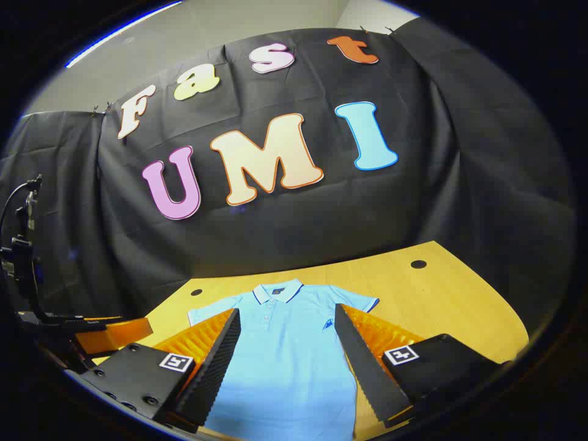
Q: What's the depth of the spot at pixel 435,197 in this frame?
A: 66.5 centimetres
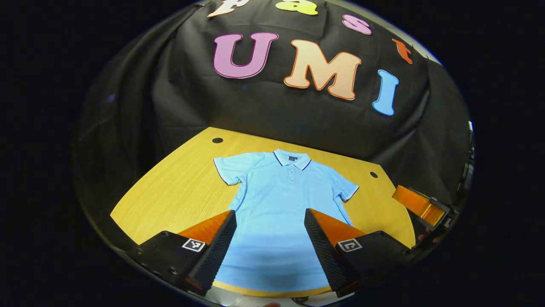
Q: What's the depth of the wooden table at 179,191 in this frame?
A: 33.4 centimetres
